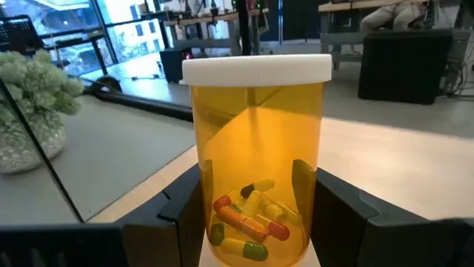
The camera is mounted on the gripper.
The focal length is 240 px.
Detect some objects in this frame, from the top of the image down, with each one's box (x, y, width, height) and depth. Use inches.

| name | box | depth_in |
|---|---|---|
| black office chair | [379, 0, 57, 30] | 81.8 |
| wooden desk | [164, 8, 105, 48] | 122.9 |
| black office chair | [0, 15, 70, 52] | 116.0 |
| black box | [358, 30, 95, 75] | 78.7 |
| black box | [160, 48, 33, 36] | 133.5 |
| green potted plant | [0, 50, 84, 124] | 10.8 |
| wooden desk | [90, 118, 384, 149] | 5.8 |
| colored capsule pill | [240, 179, 35, 19] | 2.6 |
| colored capsule pill | [241, 190, 20, 27] | 2.7 |
| colored capsule pill | [213, 191, 28, 21] | 2.7 |
| colored capsule pill | [277, 202, 25, 24] | 2.8 |
| colored capsule pill | [217, 206, 51, 37] | 2.7 |
| colored capsule pill | [256, 214, 34, 27] | 2.7 |
| colored capsule pill | [210, 224, 14, 22] | 2.9 |
| colored capsule pill | [221, 238, 47, 23] | 2.8 |

